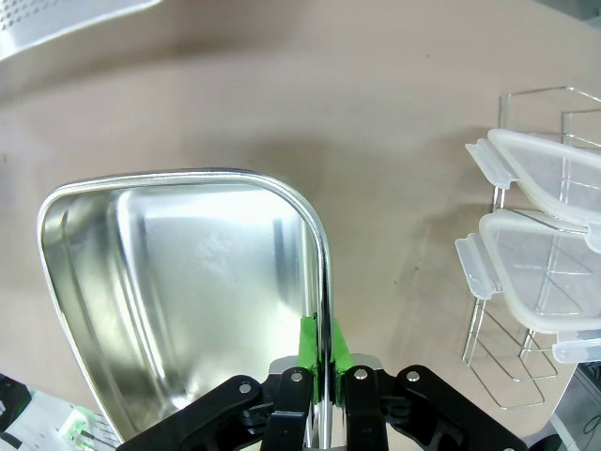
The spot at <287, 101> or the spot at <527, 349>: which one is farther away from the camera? The spot at <527, 349>.
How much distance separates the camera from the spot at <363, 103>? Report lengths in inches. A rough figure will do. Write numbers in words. Eleven inches.
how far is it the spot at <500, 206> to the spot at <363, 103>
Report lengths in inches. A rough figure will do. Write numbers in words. Seven inches.
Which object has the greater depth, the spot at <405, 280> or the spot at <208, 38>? The spot at <405, 280>.
